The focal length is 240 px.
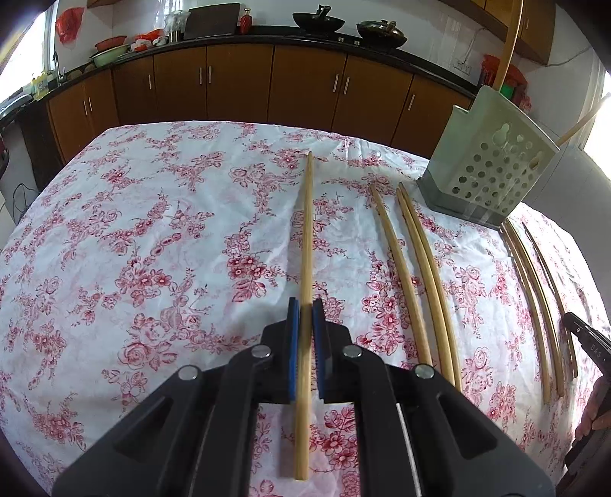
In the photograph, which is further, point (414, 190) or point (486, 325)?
point (414, 190)

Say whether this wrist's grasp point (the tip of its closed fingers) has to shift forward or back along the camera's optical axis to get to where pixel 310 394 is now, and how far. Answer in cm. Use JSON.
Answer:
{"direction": "back", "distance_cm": 2.9}

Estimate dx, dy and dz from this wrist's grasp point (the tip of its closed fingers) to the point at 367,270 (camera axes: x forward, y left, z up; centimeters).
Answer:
(2.5, -4.3, 2.1)

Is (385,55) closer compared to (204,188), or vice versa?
(204,188)

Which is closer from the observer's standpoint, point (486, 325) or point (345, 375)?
point (345, 375)

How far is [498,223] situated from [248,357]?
12.33 inches

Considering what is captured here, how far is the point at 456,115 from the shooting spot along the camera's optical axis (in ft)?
0.540

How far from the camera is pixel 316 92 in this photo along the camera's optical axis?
1.064m

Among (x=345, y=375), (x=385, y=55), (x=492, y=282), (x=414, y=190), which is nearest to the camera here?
(x=345, y=375)

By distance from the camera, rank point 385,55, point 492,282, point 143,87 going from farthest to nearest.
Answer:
point 143,87, point 385,55, point 492,282

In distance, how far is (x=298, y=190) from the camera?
19.9 centimetres

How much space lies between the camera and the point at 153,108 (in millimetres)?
1086

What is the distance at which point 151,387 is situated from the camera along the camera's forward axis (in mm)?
86

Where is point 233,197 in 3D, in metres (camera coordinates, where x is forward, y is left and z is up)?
(0.181, 0.058, 0.042)

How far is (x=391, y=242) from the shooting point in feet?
0.567

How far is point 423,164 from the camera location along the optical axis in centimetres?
28.7

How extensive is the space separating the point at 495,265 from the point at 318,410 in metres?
0.220

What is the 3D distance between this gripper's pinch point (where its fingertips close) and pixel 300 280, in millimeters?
20

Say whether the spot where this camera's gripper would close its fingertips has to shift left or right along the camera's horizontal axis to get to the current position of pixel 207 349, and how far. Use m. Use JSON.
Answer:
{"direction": "left", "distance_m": 0.050}

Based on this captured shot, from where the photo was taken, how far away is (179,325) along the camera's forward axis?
111 millimetres

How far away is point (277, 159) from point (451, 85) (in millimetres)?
1387

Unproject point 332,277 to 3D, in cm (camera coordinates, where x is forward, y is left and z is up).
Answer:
(14.8, -1.8, -1.8)

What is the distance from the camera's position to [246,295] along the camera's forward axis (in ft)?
0.429

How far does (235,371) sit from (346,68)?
1.336 m

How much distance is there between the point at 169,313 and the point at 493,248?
304mm

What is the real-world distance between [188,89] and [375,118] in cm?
111.2

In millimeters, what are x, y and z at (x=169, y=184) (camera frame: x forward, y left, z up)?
(183, 123, 59)
